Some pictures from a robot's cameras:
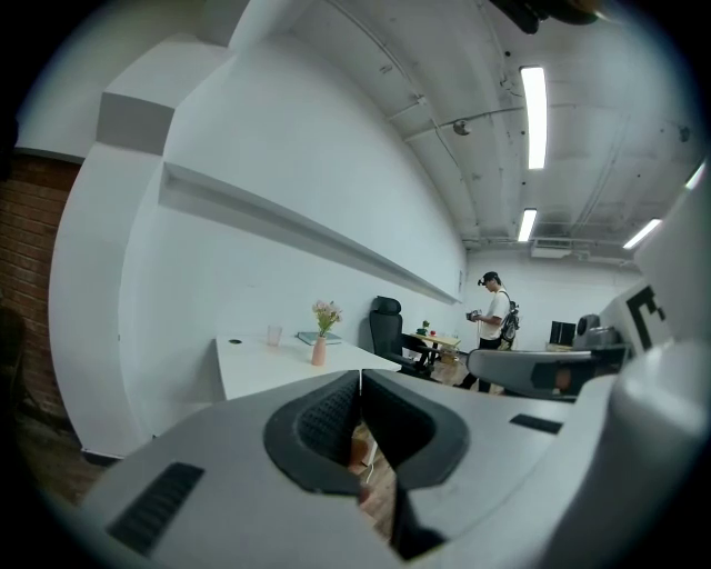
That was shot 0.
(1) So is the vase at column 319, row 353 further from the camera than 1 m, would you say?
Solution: no
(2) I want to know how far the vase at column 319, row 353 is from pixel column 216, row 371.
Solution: 0.64 m
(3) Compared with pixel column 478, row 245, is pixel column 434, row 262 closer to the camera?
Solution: yes
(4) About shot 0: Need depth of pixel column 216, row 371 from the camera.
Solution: 0.70 m
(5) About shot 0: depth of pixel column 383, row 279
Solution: 1.79 m
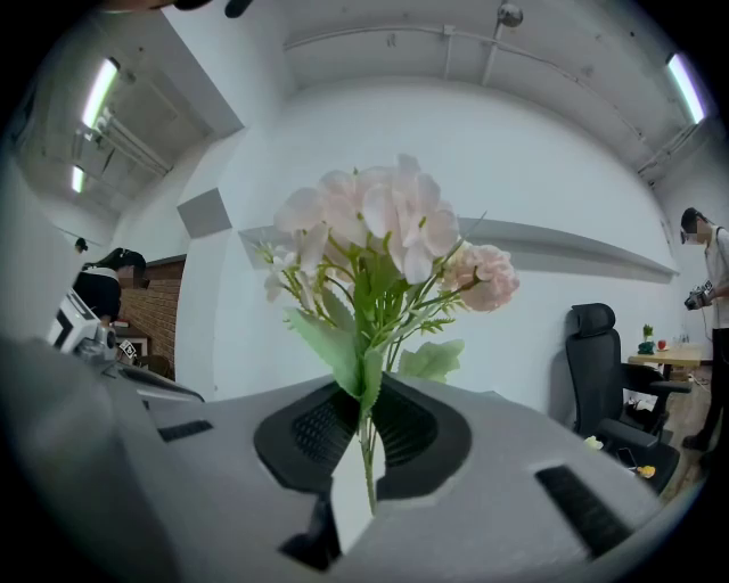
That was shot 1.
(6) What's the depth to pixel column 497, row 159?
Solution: 0.63 m
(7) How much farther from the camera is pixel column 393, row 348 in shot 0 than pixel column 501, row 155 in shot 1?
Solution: 0.96 m
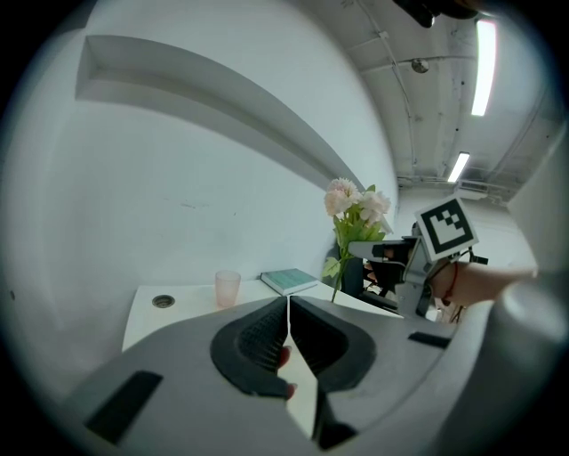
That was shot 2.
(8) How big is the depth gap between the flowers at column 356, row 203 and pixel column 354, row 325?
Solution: 0.14 m
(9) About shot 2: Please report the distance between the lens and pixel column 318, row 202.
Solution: 0.90 m
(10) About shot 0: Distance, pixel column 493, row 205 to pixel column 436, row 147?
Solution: 2.01 m
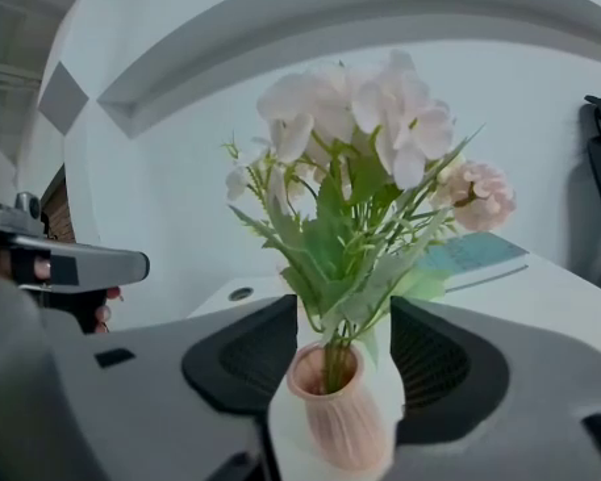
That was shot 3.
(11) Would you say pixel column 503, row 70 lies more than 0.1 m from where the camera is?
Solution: yes
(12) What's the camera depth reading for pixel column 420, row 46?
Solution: 0.30 m
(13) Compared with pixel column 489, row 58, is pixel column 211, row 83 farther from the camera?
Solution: yes
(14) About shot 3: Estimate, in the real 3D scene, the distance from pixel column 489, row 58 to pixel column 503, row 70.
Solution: 0.05 m
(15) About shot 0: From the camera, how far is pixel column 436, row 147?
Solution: 1.78 m
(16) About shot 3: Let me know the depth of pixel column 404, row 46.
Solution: 0.32 m
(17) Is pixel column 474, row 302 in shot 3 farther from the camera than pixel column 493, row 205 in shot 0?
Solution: no
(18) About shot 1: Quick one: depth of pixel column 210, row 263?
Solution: 0.67 m
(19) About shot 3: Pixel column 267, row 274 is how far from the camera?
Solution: 0.62 m
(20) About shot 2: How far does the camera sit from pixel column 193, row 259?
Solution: 0.43 m
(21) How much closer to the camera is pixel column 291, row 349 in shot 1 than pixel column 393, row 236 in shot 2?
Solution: 3.11 m
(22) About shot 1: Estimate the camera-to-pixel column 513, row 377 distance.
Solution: 0.59 m
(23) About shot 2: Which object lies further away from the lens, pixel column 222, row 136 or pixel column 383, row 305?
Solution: pixel column 383, row 305
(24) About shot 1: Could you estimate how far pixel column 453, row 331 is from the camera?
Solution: 0.67 m
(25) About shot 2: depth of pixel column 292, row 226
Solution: 0.75 m
